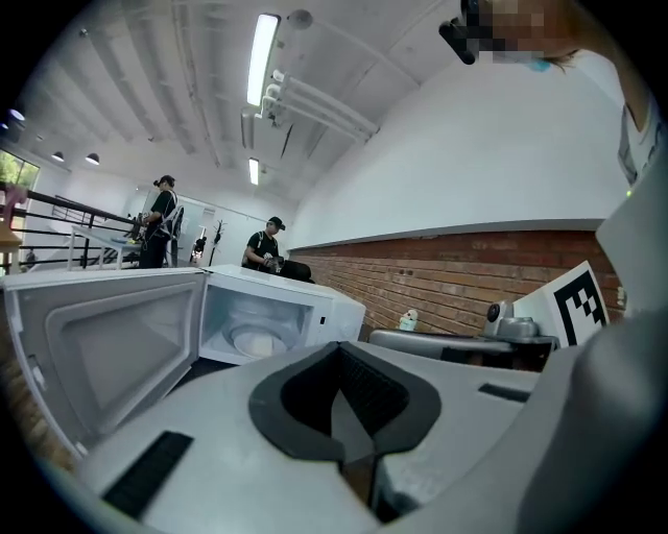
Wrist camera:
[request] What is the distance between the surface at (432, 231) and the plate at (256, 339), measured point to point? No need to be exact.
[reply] 917 millimetres.
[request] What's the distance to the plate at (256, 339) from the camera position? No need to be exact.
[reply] 396 millimetres.
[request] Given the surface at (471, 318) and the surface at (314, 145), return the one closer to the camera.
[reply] The surface at (471, 318).
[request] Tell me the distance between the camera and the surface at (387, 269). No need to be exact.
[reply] 1119 millimetres.
